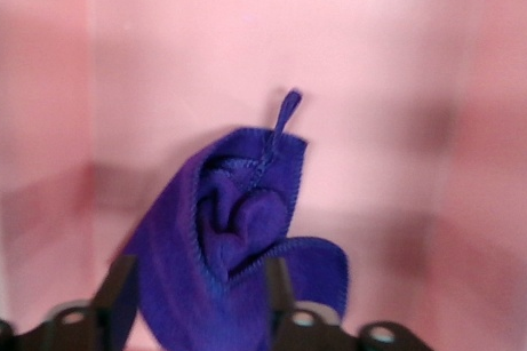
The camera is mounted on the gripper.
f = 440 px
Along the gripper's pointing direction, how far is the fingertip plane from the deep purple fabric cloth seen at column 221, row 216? ~3.0in
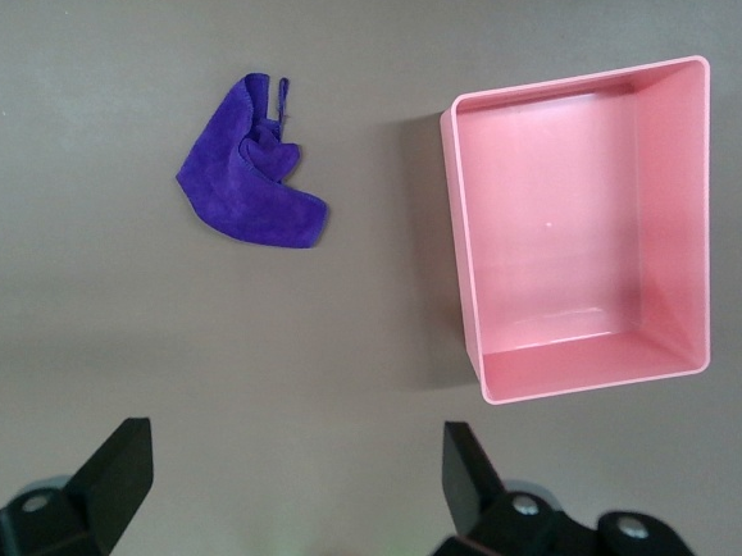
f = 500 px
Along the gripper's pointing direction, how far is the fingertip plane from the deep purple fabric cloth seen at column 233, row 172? ~14.9in
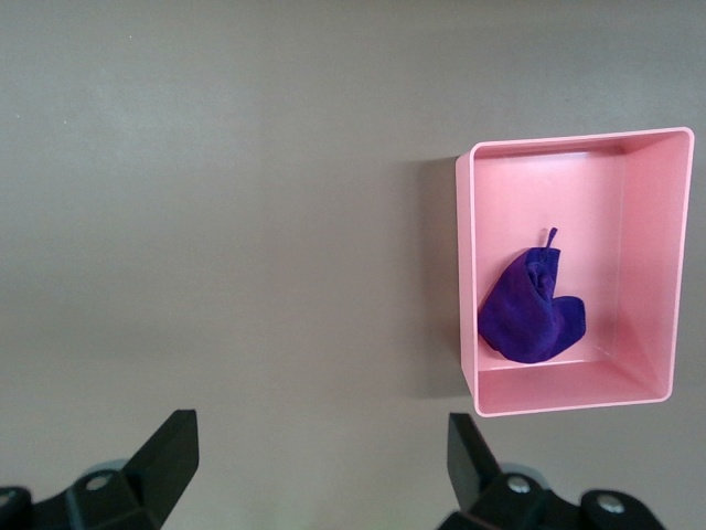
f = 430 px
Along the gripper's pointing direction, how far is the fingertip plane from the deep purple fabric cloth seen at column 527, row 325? ~14.4in
